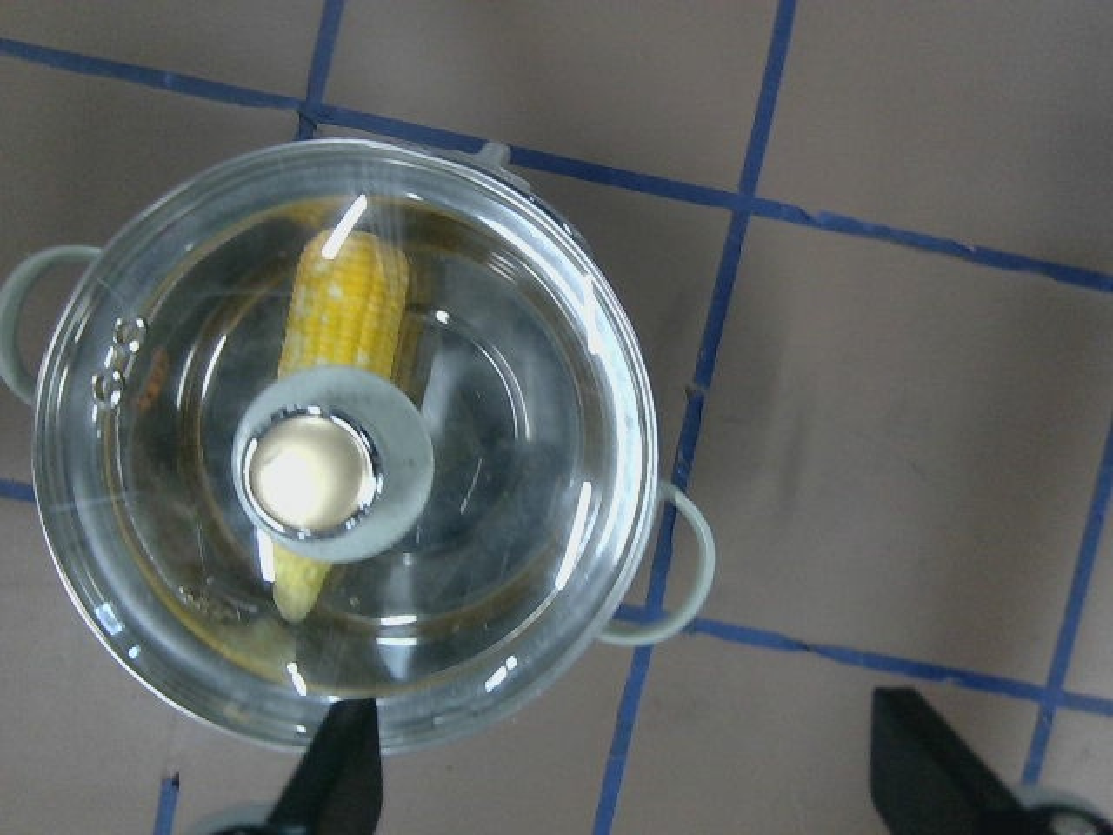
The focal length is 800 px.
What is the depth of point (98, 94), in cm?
43.4
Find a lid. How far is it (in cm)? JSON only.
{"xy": [345, 434], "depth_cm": 25.7}
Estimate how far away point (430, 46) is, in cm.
43.5
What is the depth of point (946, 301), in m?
0.446
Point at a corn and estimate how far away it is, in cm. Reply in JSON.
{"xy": [350, 296], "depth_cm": 34.8}
